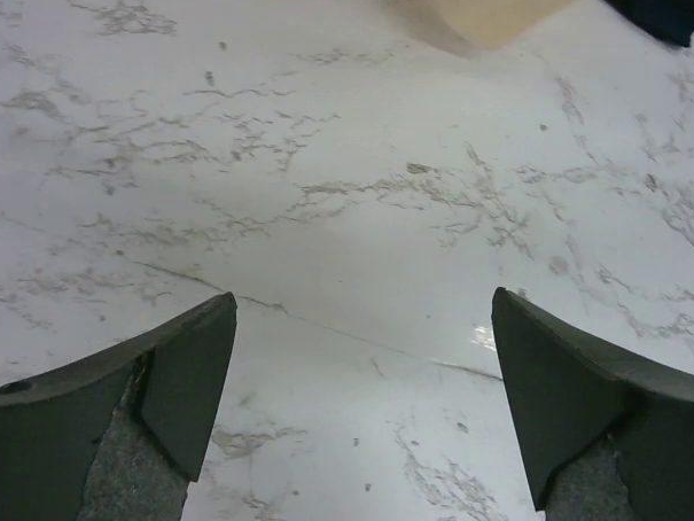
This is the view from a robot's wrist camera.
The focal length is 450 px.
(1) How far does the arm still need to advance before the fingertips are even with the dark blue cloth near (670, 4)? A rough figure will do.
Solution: 11 inches
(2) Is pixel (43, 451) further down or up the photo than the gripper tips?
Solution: down
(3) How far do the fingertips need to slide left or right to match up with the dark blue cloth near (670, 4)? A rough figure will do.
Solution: right 9 inches
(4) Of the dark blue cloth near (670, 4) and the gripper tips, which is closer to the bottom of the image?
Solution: the gripper tips
